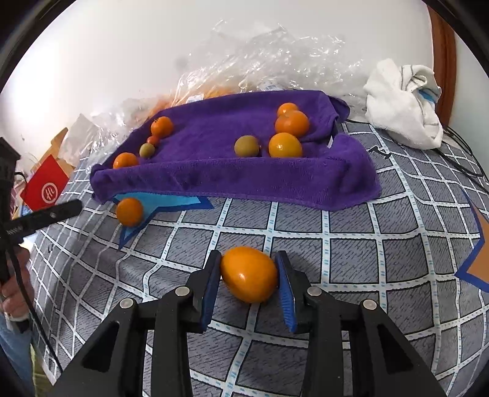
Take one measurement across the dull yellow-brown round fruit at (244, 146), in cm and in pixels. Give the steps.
Actual span ≈ 2.7 cm
Edges: (234, 146), (259, 146)
Span in pixels = 259 − 234 = 25 px
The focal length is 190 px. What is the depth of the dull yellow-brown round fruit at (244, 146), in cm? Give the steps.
Distance from the camera = focal length × actual span ÷ span in pixels = 190 × 2.7 ÷ 25 = 20.5 cm
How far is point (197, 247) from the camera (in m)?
0.146
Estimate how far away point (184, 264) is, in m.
0.138
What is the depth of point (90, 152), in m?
0.371
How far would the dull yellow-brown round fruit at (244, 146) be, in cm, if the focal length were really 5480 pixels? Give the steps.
Distance from the camera = focal length × actual span ÷ span in pixels = 5480 × 2.7 ÷ 25 = 591.8 cm
